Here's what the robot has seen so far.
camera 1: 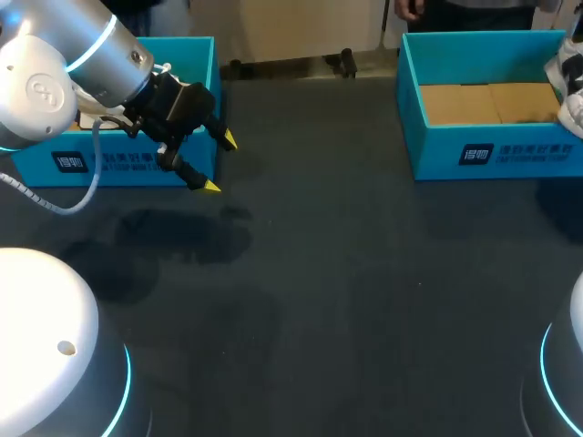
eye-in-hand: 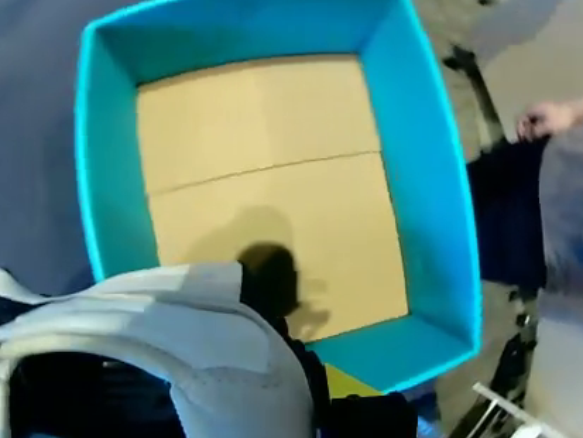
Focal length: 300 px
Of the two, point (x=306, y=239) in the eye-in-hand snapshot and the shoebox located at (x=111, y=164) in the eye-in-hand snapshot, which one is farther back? Point (x=306, y=239) in the eye-in-hand snapshot is more distant.
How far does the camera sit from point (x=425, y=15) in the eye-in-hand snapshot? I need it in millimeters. Roughly 1255 millimeters from the viewpoint.
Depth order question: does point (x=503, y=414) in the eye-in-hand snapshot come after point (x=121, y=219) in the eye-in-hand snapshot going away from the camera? yes
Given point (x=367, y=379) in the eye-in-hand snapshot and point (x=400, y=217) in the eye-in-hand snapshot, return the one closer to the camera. That's point (x=367, y=379) in the eye-in-hand snapshot.
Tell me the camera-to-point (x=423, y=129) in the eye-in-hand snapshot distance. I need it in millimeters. 256 millimeters from the camera.
